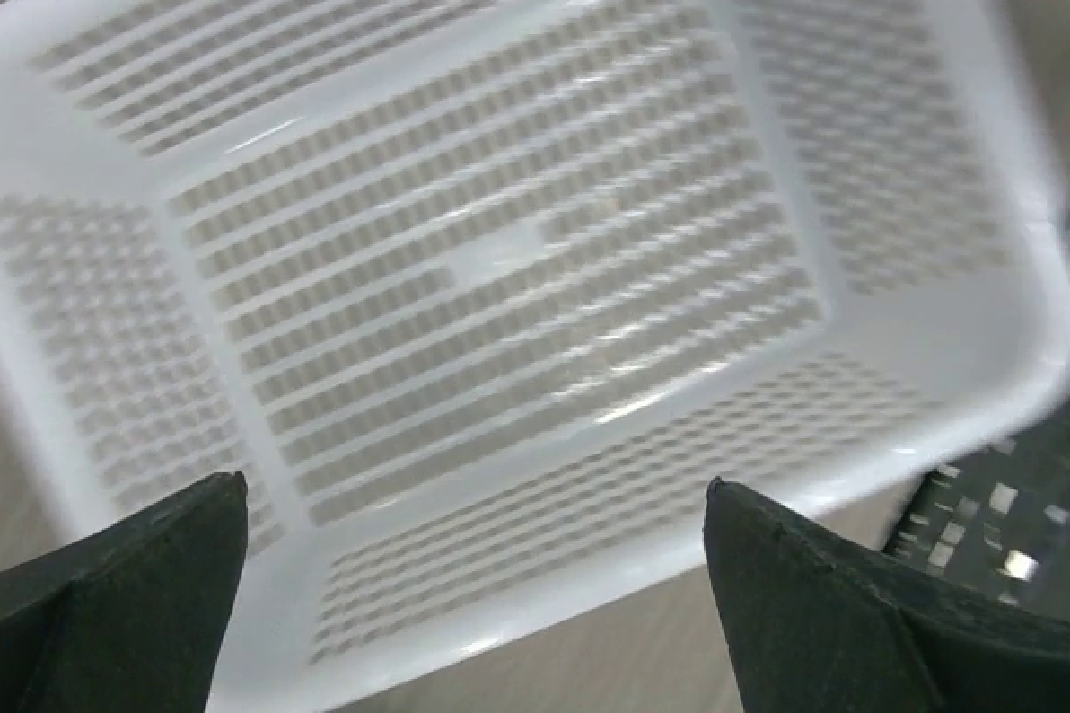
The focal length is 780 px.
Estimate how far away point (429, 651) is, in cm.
26.6
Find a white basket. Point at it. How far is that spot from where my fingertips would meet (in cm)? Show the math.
Where the fingertips would meet: pixel (473, 490), depth: about 14.9 cm
White basket: pixel (489, 246), depth: about 36.2 cm
Ahead = object depth - fingertip depth = 36.2 - 14.9 = 21.3 cm
Right of the fingertips: about 0.4 cm
Down from the fingertips: about -8.8 cm
Total distance = sqrt(ahead^2 + right^2 + down^2) = sqrt(21.3^2 + 0.4^2 + (-8.8)^2) = 23.0 cm
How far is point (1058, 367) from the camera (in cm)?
25.4
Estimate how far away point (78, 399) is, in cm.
27.5
